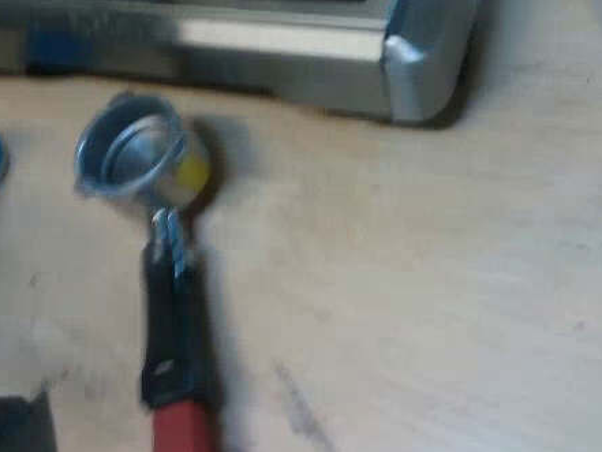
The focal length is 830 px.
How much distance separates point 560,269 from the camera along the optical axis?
13.78 inches

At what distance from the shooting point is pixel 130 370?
0.401 m

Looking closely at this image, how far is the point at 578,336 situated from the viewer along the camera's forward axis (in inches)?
13.23

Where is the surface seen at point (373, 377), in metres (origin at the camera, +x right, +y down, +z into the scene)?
(0.031, 0.066, 0.358)

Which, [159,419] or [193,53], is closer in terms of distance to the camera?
[159,419]

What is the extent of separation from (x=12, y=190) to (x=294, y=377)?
0.682ft

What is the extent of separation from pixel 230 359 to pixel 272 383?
2.5 centimetres

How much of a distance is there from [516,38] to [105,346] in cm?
25.0

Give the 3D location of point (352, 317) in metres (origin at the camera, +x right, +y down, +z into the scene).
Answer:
(0.023, 0.041, 0.373)

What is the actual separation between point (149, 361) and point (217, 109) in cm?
14.7

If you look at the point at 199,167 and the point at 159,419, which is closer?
the point at 159,419

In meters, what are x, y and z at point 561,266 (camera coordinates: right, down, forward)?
(0.111, 0.017, 0.350)

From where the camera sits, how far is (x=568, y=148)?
37.1cm

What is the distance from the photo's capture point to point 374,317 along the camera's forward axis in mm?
370

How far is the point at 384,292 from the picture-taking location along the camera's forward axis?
37.3cm

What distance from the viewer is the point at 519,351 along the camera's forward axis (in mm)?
341

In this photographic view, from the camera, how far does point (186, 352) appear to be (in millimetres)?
368

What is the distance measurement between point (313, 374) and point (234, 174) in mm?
117

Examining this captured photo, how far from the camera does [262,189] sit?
0.418 meters

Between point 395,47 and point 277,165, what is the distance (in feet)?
0.302
